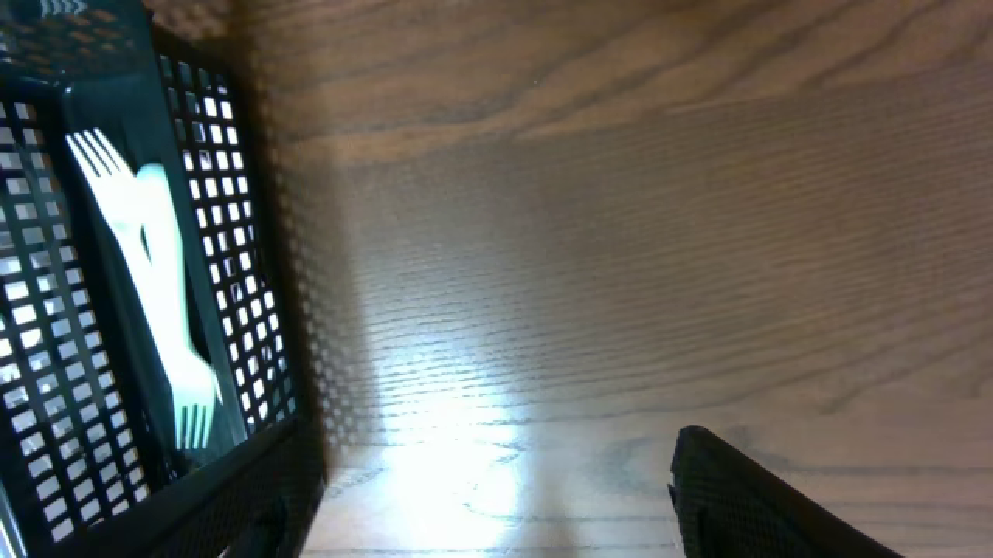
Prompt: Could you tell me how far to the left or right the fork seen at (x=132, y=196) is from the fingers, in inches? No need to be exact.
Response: Best guess: 8 inches left.

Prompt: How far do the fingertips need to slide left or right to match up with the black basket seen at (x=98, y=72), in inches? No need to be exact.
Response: My estimate is 8 inches left.

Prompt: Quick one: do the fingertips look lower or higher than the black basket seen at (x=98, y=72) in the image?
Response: In the image, the fingertips appear lower than the black basket seen at (x=98, y=72).

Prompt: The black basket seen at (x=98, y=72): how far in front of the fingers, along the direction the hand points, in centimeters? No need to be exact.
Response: 20 centimeters from the fingertips.

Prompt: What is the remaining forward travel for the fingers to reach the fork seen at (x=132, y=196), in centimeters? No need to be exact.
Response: That'd be 19 centimeters.

